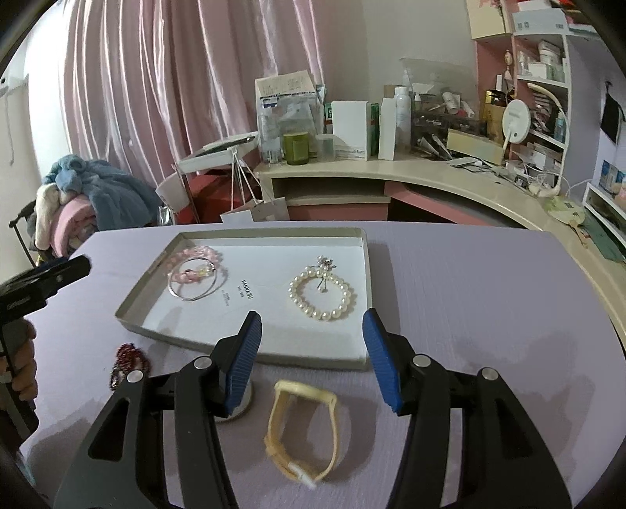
[request] Does the gap between the lens and the curved desk at (391,172) exceed 50 cm?
[reply] yep
[request] distance from camera to point (477,121)? Answer in centimeters.
[reply] 70.6 cm
[request] Is it the case that the yellow watch at (303,429) is closer to the camera than the shallow white tray at (277,326)?
[reply] yep
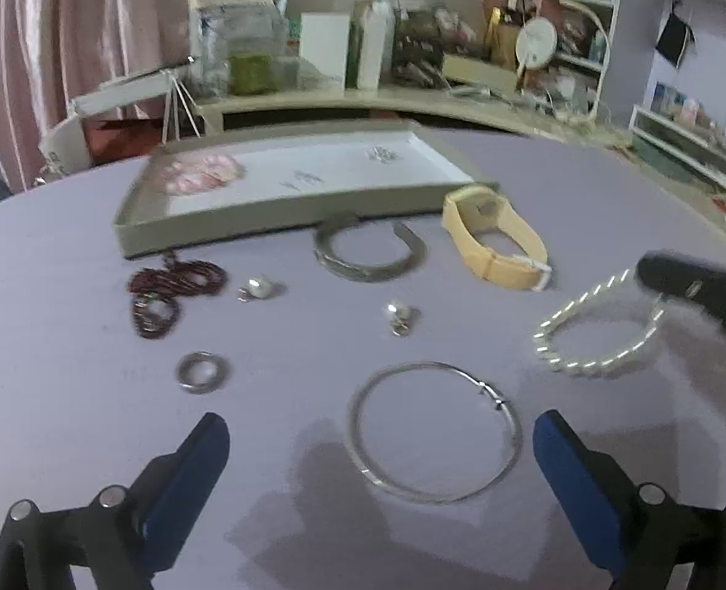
[request] Does the gap between the lens and the cream watch at (498,235) exceed 60 cm?
[reply] nope
[request] distance from camera to the grey tray at (274,220)? Answer in centimeters.
[reply] 25.0 cm
[request] Is it the case that point (547,163) is closer to the camera than the grey open cuff at (369,254)?
[reply] nope
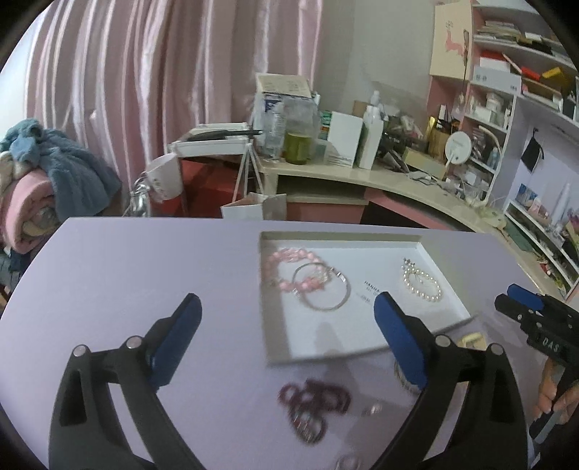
[request] Does the gap between the lens and point (233,90) exceed 54 cm?
[reply] yep
[request] distance from camera to the shallow white tray at (362,243)? Answer in centimeters.
[reply] 35.2 cm
[request] Is it the case that point (123,252) is closer to the camera than point (252,119)?
[reply] yep
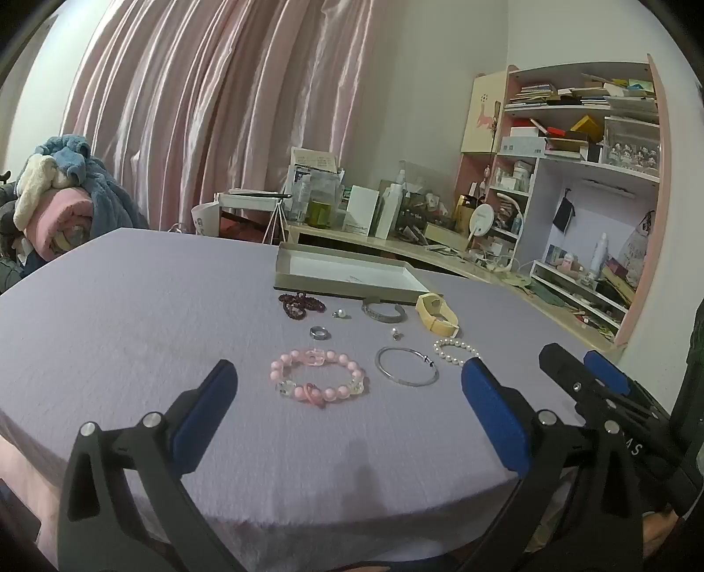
[request] Does the gap between the lens and point (172,119) exceed 40 cm?
[reply] yep
[request] distance from camera to point (393,439)? Answer in centimeters.
[reply] 19.4 cm
[request] Is it the case that point (214,273) is closer to the camera than point (338,494)?
[reply] nope
